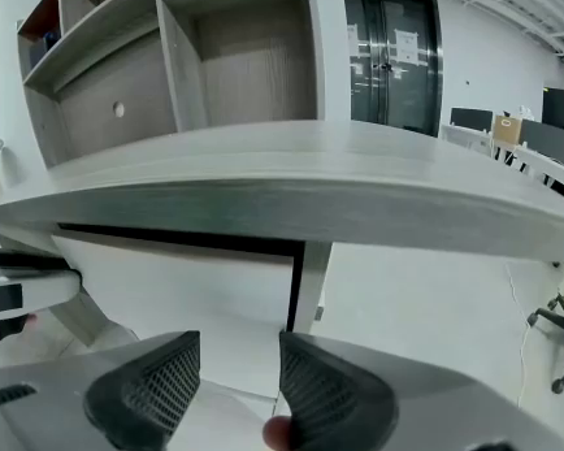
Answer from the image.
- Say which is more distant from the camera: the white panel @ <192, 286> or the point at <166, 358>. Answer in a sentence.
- Given the white panel @ <192, 286> and the point at <166, 358>, the farther one from the lens is the white panel @ <192, 286>.
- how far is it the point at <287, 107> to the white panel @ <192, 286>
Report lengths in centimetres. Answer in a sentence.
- The point at <287, 107> and the white panel @ <192, 286> are 42.0 centimeters apart.
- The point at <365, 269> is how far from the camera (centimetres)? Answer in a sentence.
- In camera coordinates, the point at <365, 269> has a depth of 100.3 centimeters.
